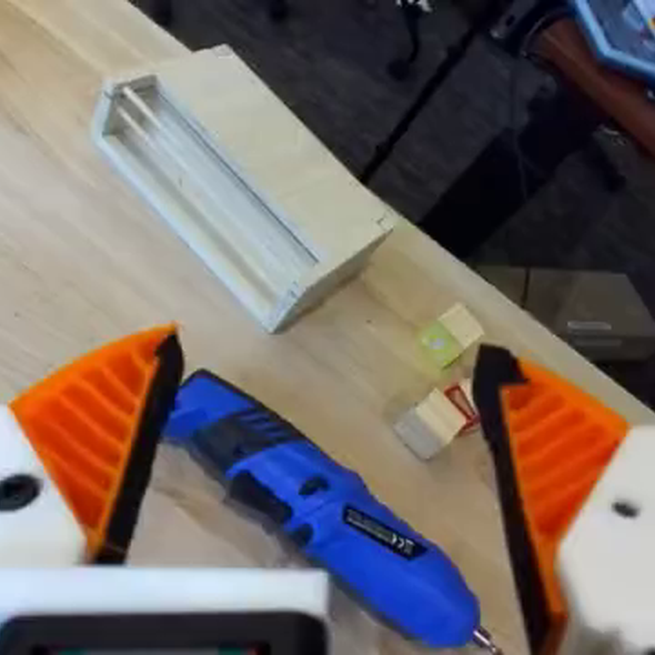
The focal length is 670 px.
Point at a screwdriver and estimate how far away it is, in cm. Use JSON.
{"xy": [324, 501], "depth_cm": 34.2}
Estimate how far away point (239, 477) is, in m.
0.34
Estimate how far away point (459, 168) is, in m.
2.31
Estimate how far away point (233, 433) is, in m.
0.35
